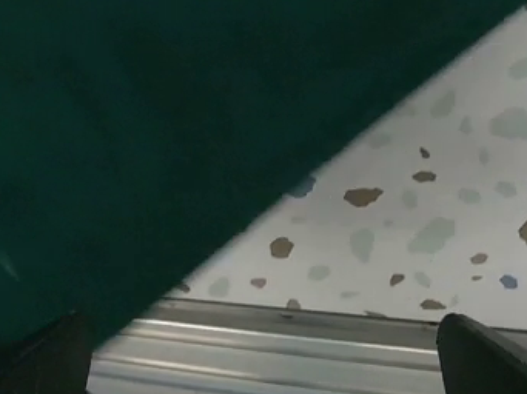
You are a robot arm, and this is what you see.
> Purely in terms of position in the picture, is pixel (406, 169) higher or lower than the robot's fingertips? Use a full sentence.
In the picture, pixel (406, 169) appears higher than the robot's fingertips.
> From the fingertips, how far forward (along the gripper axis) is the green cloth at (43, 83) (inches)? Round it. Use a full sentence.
In the pointing direction, the distance still to close between the jaws and the green cloth at (43, 83) is 7 inches.
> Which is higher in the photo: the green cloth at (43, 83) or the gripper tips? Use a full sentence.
The green cloth at (43, 83) is higher in the photo.
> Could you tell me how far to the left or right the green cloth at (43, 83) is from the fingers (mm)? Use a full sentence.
To be in line with the green cloth at (43, 83), the fingertips should slide 111 millimetres left.
